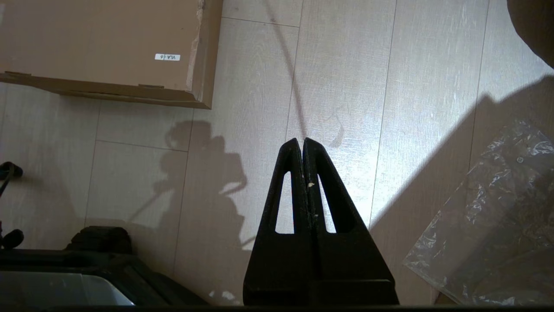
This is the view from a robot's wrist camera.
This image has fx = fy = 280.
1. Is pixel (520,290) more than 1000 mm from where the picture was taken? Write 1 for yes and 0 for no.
0
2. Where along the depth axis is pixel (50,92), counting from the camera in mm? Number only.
559
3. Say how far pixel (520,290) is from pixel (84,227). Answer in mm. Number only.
903
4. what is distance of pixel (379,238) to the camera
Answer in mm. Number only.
574
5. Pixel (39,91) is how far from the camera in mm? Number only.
584
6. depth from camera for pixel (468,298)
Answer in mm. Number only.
562
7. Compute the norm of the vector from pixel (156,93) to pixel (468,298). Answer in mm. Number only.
721
